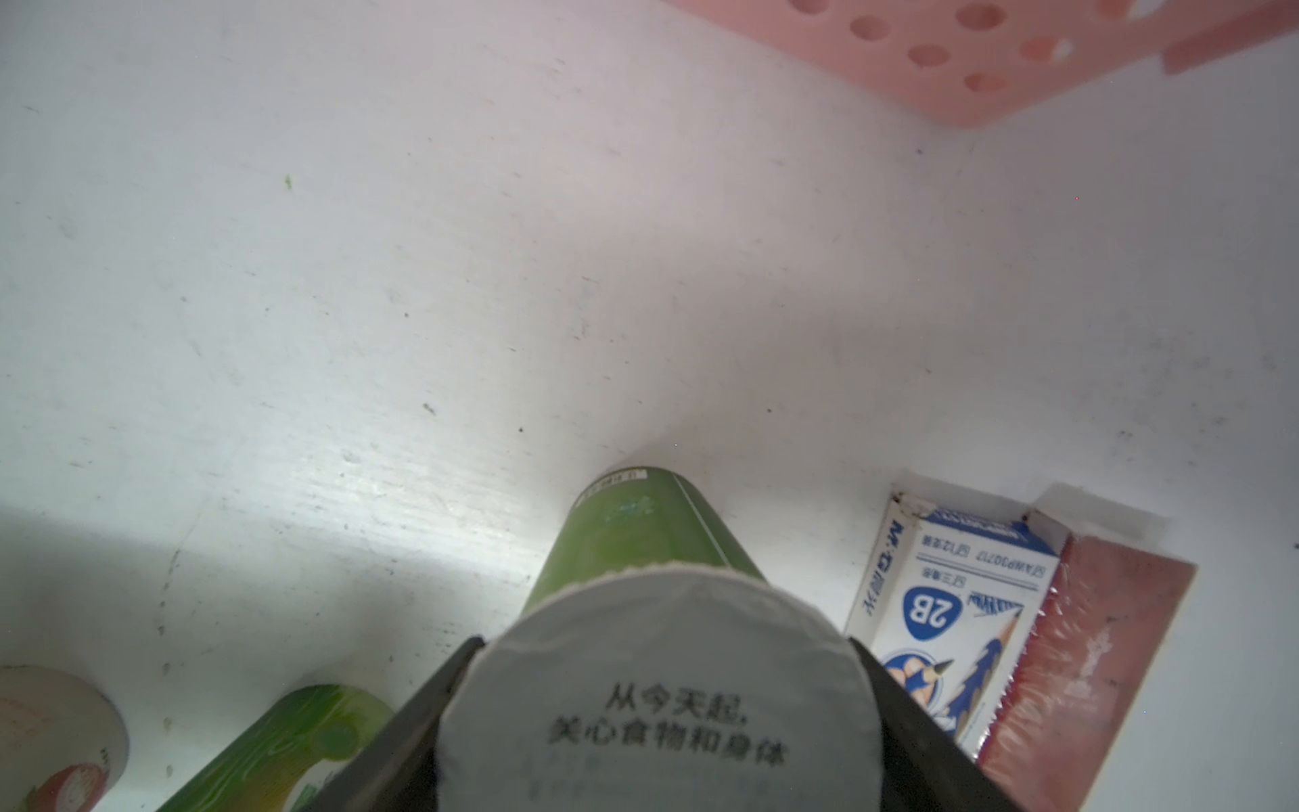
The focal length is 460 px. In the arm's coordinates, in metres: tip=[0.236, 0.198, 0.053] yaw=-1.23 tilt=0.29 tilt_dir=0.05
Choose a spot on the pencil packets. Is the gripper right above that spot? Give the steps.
Pencil packets: at (986, 617)
Where the gripper would land: (637, 550)
Gap right in the image ≈ 0.105 m
Gap up in the image ≈ -0.017 m
Image right, in the arm's axes = (cos(yaw), sin(yaw)) = (cos(-1.23), sin(-1.23)) = (0.334, -0.942)
Image up, in the arm's axes = (-sin(yaw), cos(yaw)) = (0.942, 0.334)
Move = gap right × image right + gap up × image up = 0.105 × (0.334, -0.942) + (-0.017) × (0.942, 0.334) = (0.019, -0.105) m
New position = tip + move = (0.236, 0.198) + (0.019, -0.105) = (0.255, 0.093) m
Length of the move = √(0.019² + (-0.105)²) = 0.107 m
Lined up (within 0.02 m)? 0.107 ≥ 0.02, so no
